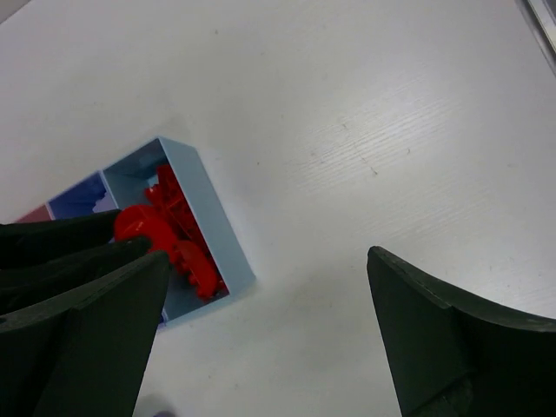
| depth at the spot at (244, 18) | 37.0 cm |
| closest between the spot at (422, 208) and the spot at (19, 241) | the spot at (19, 241) |
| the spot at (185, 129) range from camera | 39.2 cm |
